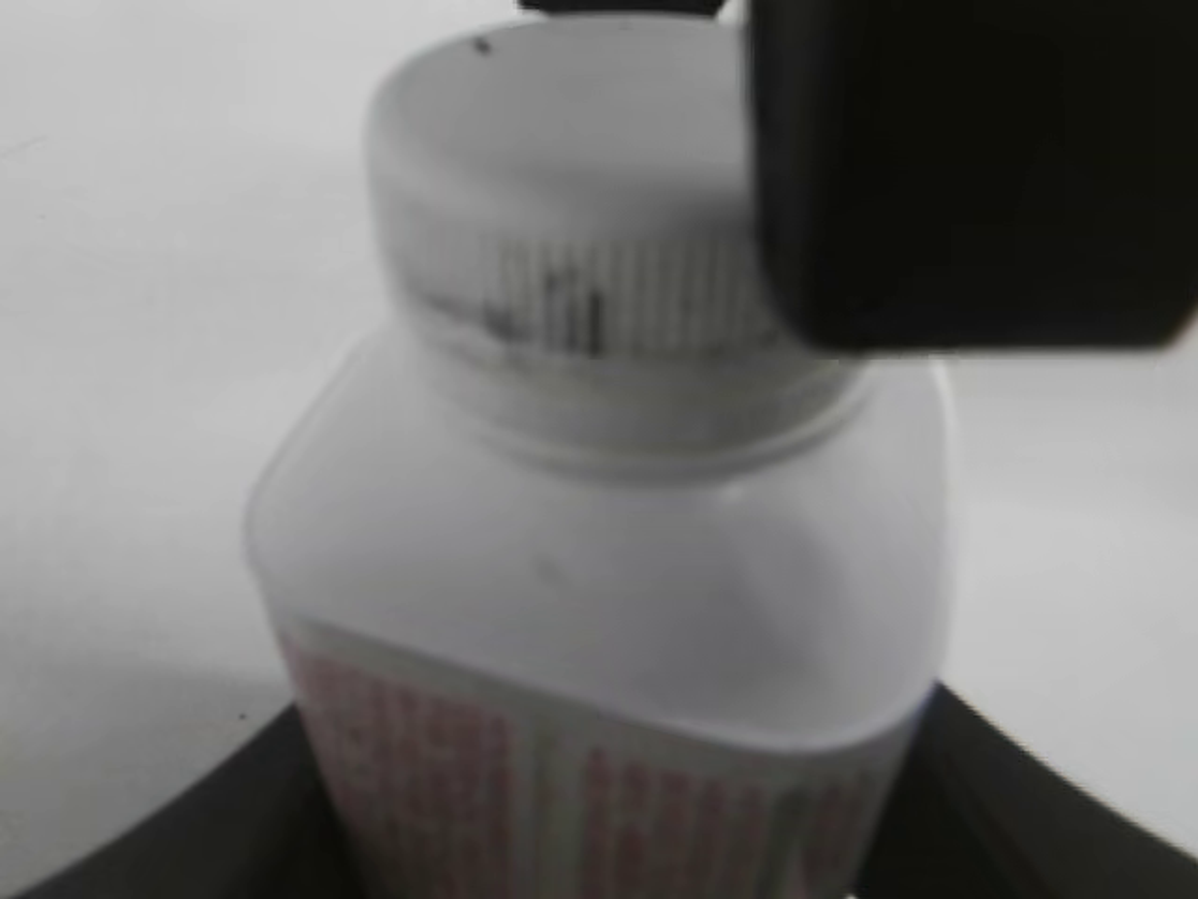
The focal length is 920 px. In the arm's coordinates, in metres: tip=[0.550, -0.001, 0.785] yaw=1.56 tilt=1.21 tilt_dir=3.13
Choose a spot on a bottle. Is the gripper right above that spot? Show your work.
Bottle: pixel (601, 560)
Going straight down, the gripper lands at: (614, 779)
Gap right in the picture ≈ -0.002 m
Gap up in the picture ≈ 0.037 m
Picture right, in the arm's axes = (cos(yaw), sin(yaw)) = (cos(1.56), sin(1.56)) = (0.011, 1.000)
Picture up, in the arm's axes = (-sin(yaw), cos(yaw)) = (-1.000, 0.011)
Move = gap right × picture right + gap up × picture up = -0.002 × (0.011, 1.000) + 0.037 × (-1.000, 0.011) = (-0.037, -0.002) m
Target = tip + move = (0.550, -0.001) + (-0.037, -0.002) = (0.513, -0.003) m
Length of the move = √((-0.037)² + (-0.002)²) = 0.037 m
Lined up (within 0.02 m)? 0.037 ≥ 0.02, so no
